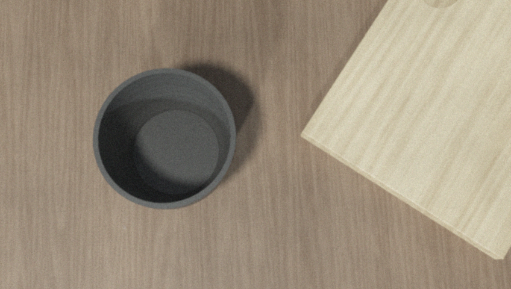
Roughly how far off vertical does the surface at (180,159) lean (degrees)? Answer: 90
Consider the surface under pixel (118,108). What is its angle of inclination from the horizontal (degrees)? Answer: 85
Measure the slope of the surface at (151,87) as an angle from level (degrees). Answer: 83
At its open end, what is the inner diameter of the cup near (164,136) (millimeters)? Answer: 65
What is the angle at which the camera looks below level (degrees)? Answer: 80
